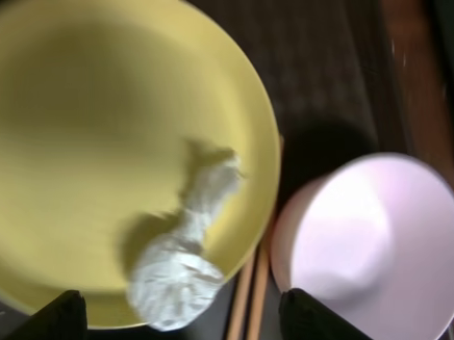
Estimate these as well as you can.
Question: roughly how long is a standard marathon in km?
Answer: About 42 km

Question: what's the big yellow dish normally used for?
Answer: It's normally used for holding or serving food.

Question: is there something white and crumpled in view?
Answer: Yes, there is a crumpled white item in view.

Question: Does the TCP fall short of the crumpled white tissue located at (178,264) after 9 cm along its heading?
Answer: no

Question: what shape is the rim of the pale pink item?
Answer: Its rim is round.

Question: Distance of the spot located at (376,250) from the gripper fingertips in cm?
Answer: 20.0 cm

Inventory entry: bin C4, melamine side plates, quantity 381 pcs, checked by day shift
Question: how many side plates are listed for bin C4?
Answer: Bin C4 lists 381 pcs of side plates.

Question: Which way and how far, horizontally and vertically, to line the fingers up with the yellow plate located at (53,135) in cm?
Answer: left 7.2 cm; up 1.4 cm

